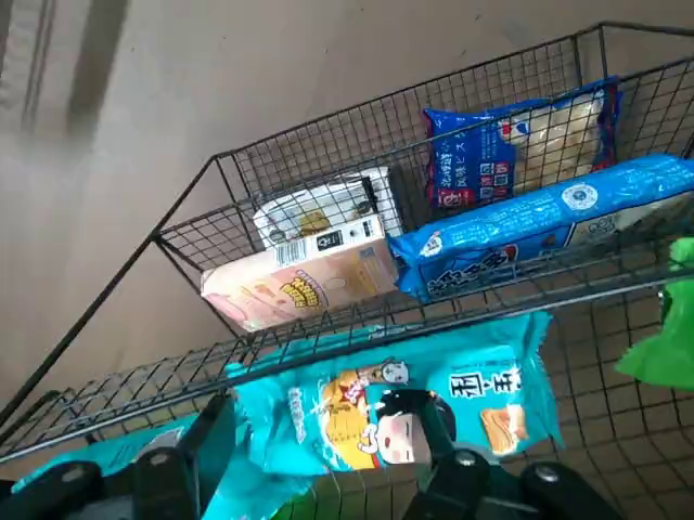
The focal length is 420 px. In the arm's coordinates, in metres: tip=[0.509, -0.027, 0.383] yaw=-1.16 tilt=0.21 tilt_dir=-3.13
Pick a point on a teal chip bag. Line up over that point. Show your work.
Teal chip bag: at (380, 418)
Spot straight below the gripper: (325, 408)
Offset right in the picture ≈ 0.021 m
Offset up in the picture ≈ -0.002 m
Picture right, in the arm's axes = (cos(yaw), sin(yaw)) = (cos(-1.16), sin(-1.16)) = (0.399, -0.917)
Picture up, in the arm's axes = (-sin(yaw), cos(yaw)) = (0.917, 0.399)
Move = offset right · picture right + offset up · picture up = 0.021 · (0.399, -0.917) + (-0.002) · (0.917, 0.399) = (0.007, -0.020) m
Goal = tip + move = (0.509, -0.027) + (0.007, -0.020) = (0.516, -0.047) m
Distance to move = √(0.007² + (-0.020)²) = 0.021 m
Already lined up (within 0.02 m)? 0.021 ≥ 0.02, so no
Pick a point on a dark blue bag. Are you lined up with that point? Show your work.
Dark blue bag: at (477, 158)
Spot straight below the gripper: (325, 408)
Offset right in the picture ≈ 0.113 m
Offset up in the picture ≈ 0.069 m
Picture right, in the arm's axes = (cos(yaw), sin(yaw)) = (cos(-1.16), sin(-1.16)) = (0.399, -0.917)
Picture up, in the arm's axes = (-sin(yaw), cos(yaw)) = (0.917, 0.399)
Move = offset right · picture right + offset up · picture up = 0.113 · (0.399, -0.917) + 0.069 · (0.917, 0.399) = (0.108, -0.076) m
Goal = tip + move = (0.509, -0.027) + (0.108, -0.076) = (0.617, -0.103) m
Distance to move = √(0.108² + (-0.076)²) = 0.132 m
Lined up (within 0.02 m)? 0.132 ≥ 0.02, so no
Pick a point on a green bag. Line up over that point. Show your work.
Green bag: at (667, 348)
Spot straight below the gripper: (325, 408)
Offset right in the picture ≈ 0.117 m
Offset up in the picture ≈ 0.028 m
Picture right, in the arm's axes = (cos(yaw), sin(yaw)) = (cos(-1.16), sin(-1.16)) = (0.399, -0.917)
Picture up, in the arm's axes = (-sin(yaw), cos(yaw)) = (0.917, 0.399)
Move = offset right · picture right + offset up · picture up = 0.117 · (0.399, -0.917) + 0.028 · (0.917, 0.399) = (0.072, -0.096) m
Goal = tip + move = (0.509, -0.027) + (0.072, -0.096) = (0.581, -0.123) m
Distance to move = √(0.072² + (-0.096)²) = 0.120 m
Already lined up (within 0.02 m)? 0.120 ≥ 0.02, so no
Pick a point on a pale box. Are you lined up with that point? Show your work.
Pale box: at (305, 276)
Spot straight below the gripper: (325, 408)
Offset right in the picture ≈ -0.041 m
Offset up in the picture ≈ -0.014 m (as if seen from straight overhead; perspective puts the point's pixel above the landing spot)
Picture right, in the arm's axes = (cos(yaw), sin(yaw)) = (cos(-1.16), sin(-1.16)) = (0.399, -0.917)
Picture up, in the arm's axes = (-sin(yaw), cos(yaw)) = (0.917, 0.399)
Move = offset right · picture right + offset up · picture up = -0.041 · (0.399, -0.917) + (-0.014) · (0.917, 0.399) = (-0.029, 0.032) m
Goal = tip + move = (0.509, -0.027) + (-0.029, 0.032) = (0.480, 0.005) m
Distance to move = √((-0.029)² + 0.032²) = 0.043 m
Lined up (within 0.02 m)? 0.043 ≥ 0.02, so no
